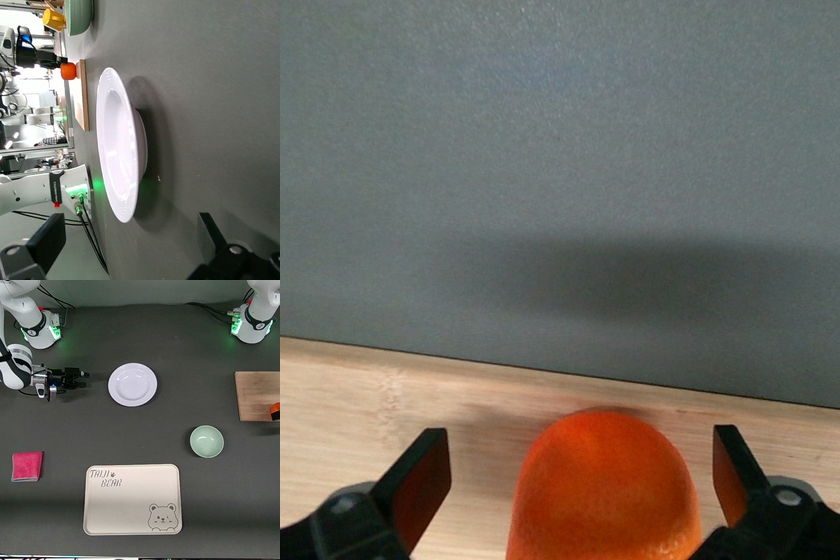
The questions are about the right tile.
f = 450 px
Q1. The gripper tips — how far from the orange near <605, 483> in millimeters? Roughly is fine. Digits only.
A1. 32

